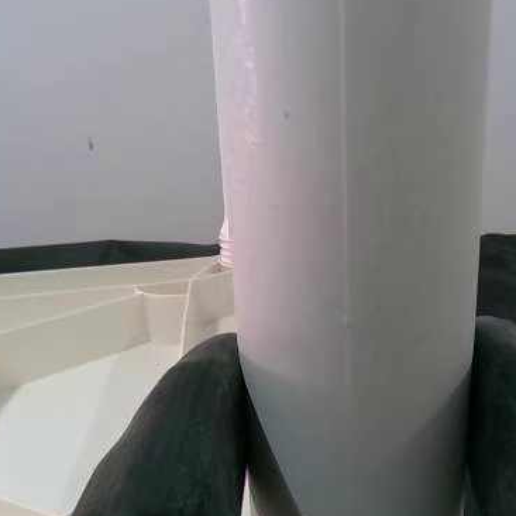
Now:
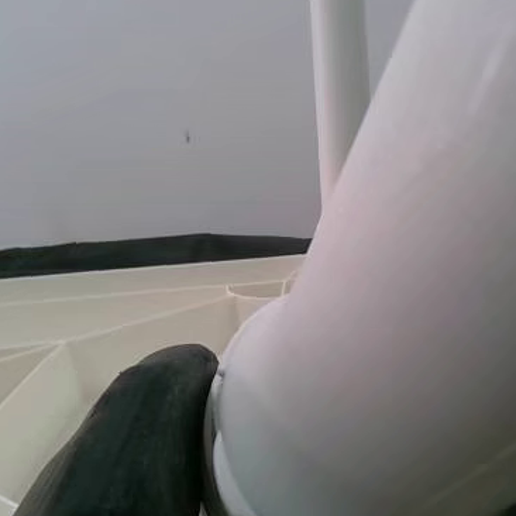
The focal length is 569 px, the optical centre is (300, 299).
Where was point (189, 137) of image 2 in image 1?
[92, 145]
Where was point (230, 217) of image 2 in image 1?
[134, 224]
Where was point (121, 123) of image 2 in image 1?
[21, 129]
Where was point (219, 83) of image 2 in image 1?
[121, 94]
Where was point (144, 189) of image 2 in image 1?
[45, 196]
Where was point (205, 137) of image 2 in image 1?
[108, 145]
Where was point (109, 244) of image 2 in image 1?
[8, 251]
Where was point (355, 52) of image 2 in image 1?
hidden
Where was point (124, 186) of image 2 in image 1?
[24, 193]
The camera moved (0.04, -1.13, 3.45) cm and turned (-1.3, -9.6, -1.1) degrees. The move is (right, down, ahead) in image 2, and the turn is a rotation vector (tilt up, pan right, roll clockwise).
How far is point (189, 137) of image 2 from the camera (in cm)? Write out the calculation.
Same point in image 1: (92, 145)
Lens distortion: small
With the camera's turn undone = (92, 145) rotated by (1.3, 9.6, 1.1) degrees = (197, 135)
Shift in x = 197 - 189 = 8 px, too small to triangulate
Depth ~ 58.2 cm
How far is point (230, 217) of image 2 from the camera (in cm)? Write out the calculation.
Same point in image 1: (134, 224)
Lens distortion: small
With the camera's turn undone = (134, 224) rotated by (1.3, 9.6, 1.1) degrees = (235, 211)
Shift in y = 211 - 217 = -6 px, too small to triangulate
Depth ~ 60.2 cm
